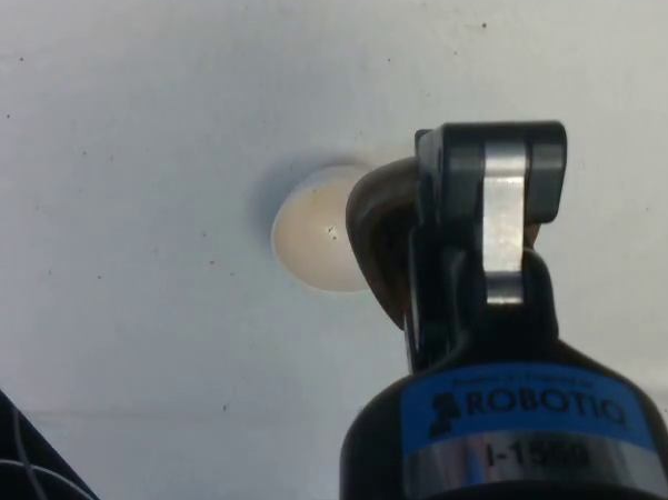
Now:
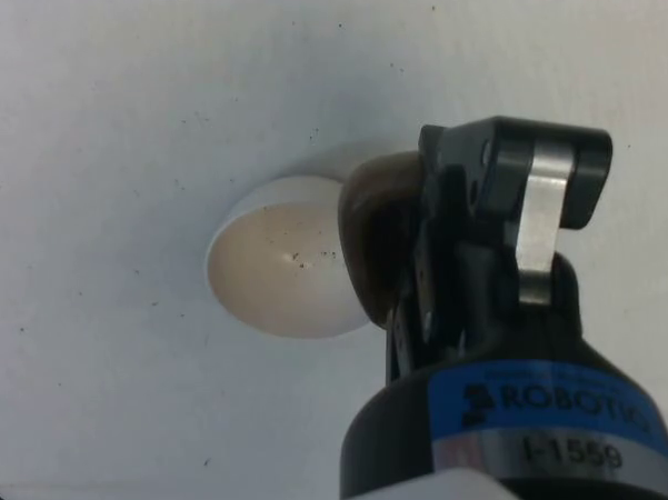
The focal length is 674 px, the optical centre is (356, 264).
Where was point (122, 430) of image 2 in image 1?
[163, 373]
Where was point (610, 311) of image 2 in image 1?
[565, 292]
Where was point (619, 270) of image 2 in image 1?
[573, 258]
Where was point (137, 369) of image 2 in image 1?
[187, 318]
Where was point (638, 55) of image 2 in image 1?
[595, 97]
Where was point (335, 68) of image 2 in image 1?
[382, 89]
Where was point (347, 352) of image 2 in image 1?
[358, 314]
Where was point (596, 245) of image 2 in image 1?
[557, 237]
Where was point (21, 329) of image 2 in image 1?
[101, 277]
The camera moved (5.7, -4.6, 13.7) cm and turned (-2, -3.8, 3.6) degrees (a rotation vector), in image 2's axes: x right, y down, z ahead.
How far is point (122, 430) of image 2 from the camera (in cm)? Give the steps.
Same point in image 1: (163, 373)
Lens distortion: small
Corrected for the turn = (163, 373) rotated by (2, 3.8, -3.6) degrees = (218, 358)
Disparity in x = 218 - 122 = 96 px
Pixels from centre = 218 - 356 = -138 px
Depth = (focal length * move right - pixels from centre * move ahead) / disparity = (674 * 5.7 - (-138) * 13.7) / 96 = (3841.8 - (-1890.6)) / 96 = 5732.4 / 96 = 59.7 cm
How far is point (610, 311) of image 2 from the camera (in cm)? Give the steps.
Same point in image 1: (565, 292)
Lens distortion: small
Corrected for the turn = (565, 292) rotated by (2, 3.8, -3.6) degrees = (616, 254)
Disparity in y = 254 - 311 = -57 px
Pixels from centre = 254 - 264 = -10 px
Depth = (focal length * move down - pixels from centre * move ahead) / disparity = (674 * (-4.6) - (-10) * 13.7) / (-57) = (-3100.4 - (-137)) / (-57) = -2963.4 / (-57) = 52.0 cm
